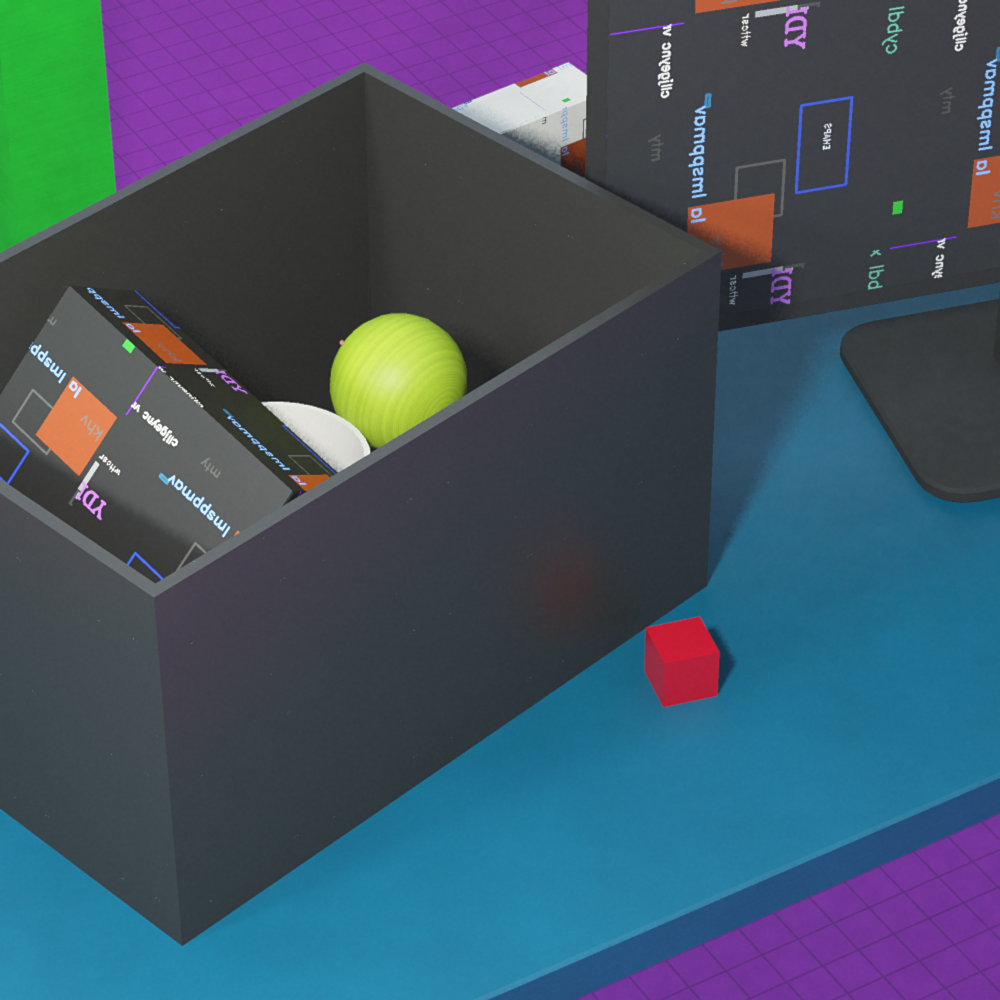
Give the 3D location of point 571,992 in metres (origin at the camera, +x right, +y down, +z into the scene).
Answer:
(0.035, 0.239, 1.733)

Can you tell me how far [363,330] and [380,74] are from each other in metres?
0.203

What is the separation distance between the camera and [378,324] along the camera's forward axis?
1794mm

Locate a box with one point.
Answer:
(143, 435)

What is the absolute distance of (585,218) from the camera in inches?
73.18

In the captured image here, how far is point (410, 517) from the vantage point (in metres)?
1.708

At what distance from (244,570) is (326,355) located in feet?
1.348

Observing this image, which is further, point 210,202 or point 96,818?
point 210,202

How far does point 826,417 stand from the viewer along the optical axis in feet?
6.754

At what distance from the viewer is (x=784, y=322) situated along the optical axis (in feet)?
6.996

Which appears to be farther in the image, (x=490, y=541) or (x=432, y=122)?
(x=432, y=122)

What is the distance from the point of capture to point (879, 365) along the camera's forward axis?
6.828ft

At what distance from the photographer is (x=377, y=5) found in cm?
416.9

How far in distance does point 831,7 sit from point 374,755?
0.458m

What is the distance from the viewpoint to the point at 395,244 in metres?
1.991

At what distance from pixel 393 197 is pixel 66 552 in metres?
0.415

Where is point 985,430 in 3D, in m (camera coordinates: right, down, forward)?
(0.276, -0.040, 2.032)

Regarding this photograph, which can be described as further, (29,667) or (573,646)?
(573,646)
